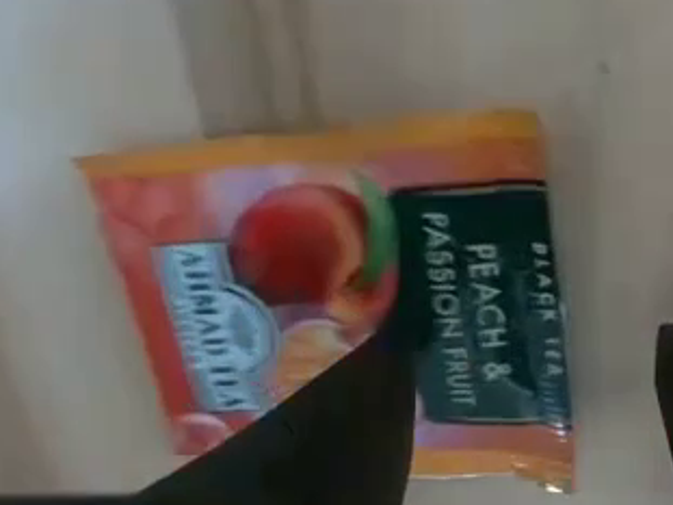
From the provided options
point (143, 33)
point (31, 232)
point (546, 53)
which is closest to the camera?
point (546, 53)

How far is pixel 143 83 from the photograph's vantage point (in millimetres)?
121

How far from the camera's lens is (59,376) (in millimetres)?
153

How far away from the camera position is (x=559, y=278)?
0.363 ft

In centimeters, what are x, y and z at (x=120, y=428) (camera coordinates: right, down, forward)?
(-4.2, 3.5, 15.3)

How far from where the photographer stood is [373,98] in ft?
0.36

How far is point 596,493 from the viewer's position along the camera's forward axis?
124mm

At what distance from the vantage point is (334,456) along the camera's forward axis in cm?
7.2

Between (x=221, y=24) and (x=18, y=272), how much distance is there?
0.07m

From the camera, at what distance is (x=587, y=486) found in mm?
124

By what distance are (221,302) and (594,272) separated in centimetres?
6.4

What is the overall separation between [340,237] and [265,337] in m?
0.03

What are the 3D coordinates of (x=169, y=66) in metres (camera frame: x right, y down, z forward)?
(-0.026, -0.030, 0.118)

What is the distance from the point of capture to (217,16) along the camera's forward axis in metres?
0.11

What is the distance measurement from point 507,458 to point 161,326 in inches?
2.60

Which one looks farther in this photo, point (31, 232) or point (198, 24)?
point (31, 232)

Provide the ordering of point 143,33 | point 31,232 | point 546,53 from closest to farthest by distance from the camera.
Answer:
point 546,53, point 143,33, point 31,232

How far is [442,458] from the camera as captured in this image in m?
0.13

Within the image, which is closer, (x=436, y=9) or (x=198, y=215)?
(x=436, y=9)

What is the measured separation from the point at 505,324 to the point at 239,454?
57mm

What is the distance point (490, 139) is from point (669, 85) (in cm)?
2.7

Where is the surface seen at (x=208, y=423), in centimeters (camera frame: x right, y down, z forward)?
(-2.3, 3.2, 14.1)

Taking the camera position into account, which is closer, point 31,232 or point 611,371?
point 611,371
